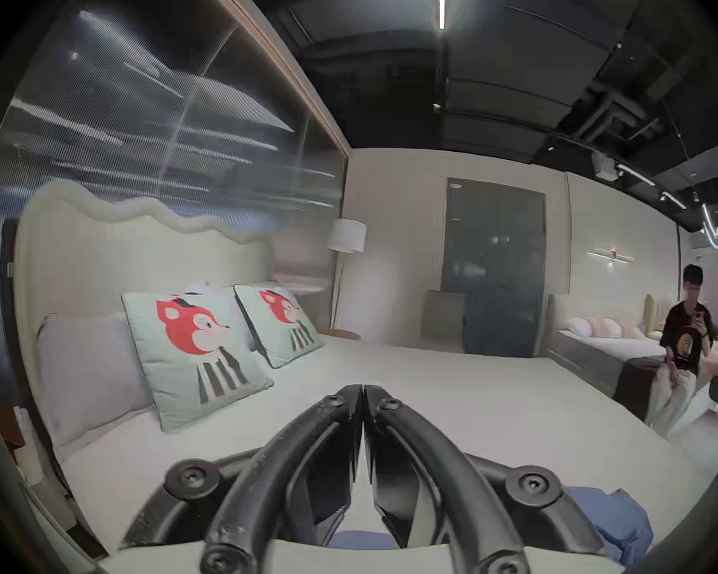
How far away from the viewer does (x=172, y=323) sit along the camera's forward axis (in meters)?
0.518

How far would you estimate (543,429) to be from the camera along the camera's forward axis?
463 mm

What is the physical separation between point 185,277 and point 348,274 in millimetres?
2250

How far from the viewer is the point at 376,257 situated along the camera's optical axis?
9.647 feet

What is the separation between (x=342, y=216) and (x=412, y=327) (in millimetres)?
1738

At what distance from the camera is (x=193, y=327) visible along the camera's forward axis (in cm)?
56.6

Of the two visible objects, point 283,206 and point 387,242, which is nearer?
point 283,206

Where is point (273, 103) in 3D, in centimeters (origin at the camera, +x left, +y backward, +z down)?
(66.8, -134.0, -139.4)

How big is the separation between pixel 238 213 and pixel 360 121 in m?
2.812

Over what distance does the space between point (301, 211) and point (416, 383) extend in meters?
1.780

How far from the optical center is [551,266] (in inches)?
93.75

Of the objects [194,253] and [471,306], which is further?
[471,306]

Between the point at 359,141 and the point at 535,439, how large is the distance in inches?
144.68

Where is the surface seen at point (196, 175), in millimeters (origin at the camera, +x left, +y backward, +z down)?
(818, -897, -558)

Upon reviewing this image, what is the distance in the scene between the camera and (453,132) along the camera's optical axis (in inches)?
90.04

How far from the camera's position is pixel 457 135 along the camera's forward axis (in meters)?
2.339

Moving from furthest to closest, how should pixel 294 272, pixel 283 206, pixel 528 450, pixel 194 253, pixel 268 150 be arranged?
pixel 294 272 > pixel 283 206 > pixel 268 150 > pixel 194 253 > pixel 528 450

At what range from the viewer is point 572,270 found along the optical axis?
228.0 centimetres

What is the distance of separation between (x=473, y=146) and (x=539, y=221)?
4.351ft

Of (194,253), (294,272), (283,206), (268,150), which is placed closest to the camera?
(194,253)

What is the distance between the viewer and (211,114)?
0.872 m

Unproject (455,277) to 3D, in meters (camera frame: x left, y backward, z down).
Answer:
(-1.192, -2.723, -0.125)

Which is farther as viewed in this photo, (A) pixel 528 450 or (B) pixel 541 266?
(B) pixel 541 266
